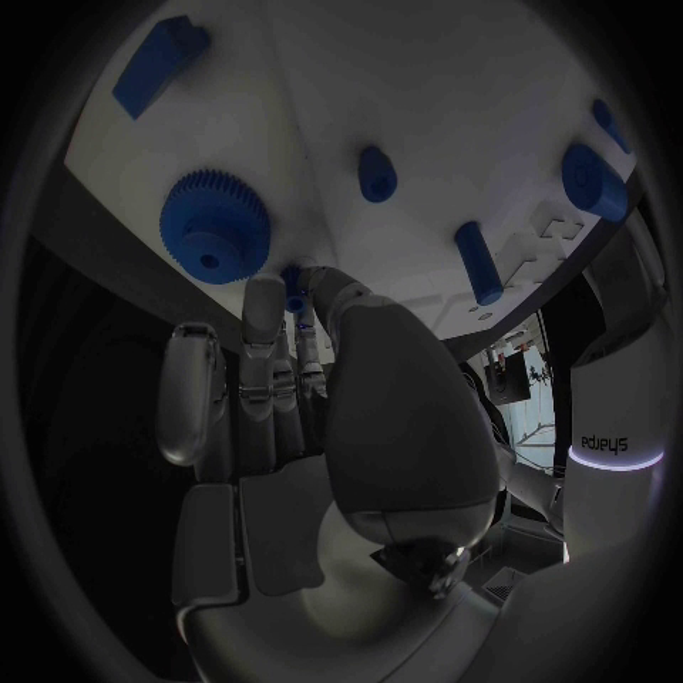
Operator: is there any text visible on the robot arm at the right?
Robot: yes, there's lettering on it
Operator: Is the surface at (201,218) more in the foreground than the surface at (470,306)? Reply YES or NO.
Robot: YES.
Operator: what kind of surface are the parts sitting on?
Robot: They're on a plain white tabletop.
Operator: Please report the distance between the lens and the blue gear at (215,226). In cm, please. No need to be exact. Leave out the unit.
Robot: 7
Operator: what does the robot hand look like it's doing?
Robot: grasping a small blue part
